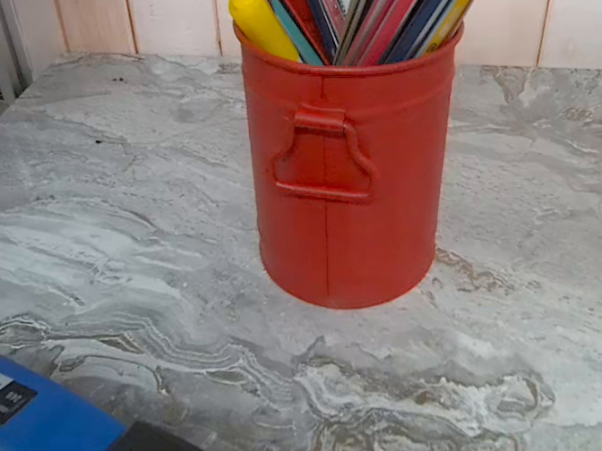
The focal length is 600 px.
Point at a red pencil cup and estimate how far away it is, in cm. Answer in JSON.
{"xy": [349, 128], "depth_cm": 22.0}
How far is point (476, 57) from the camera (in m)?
0.48
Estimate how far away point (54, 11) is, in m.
0.46
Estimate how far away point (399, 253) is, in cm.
26.6
